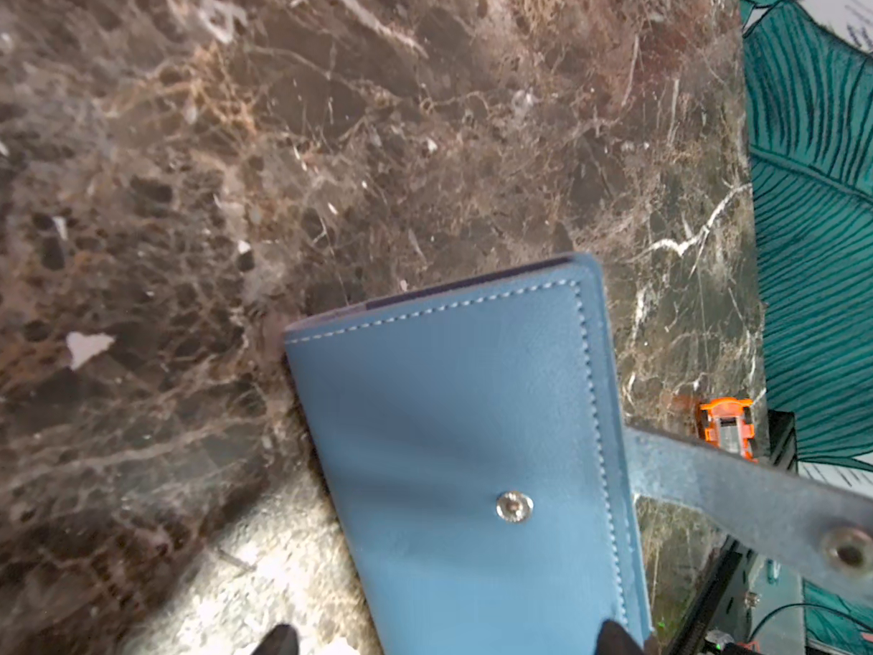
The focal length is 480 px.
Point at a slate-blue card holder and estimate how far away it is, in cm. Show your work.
Position in the image: (458, 385)
Edges: (340, 522), (624, 455)
Apparent size = sqrt((624 - 340)**2 + (522 - 455)**2) = 292 px
Real size ~ 7.4 cm
Depth = focal length * real size / apparent size = 480 * 7.4 / 292 = 12.2 cm
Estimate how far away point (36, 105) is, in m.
0.090
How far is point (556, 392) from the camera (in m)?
0.110
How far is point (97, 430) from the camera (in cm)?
9.8
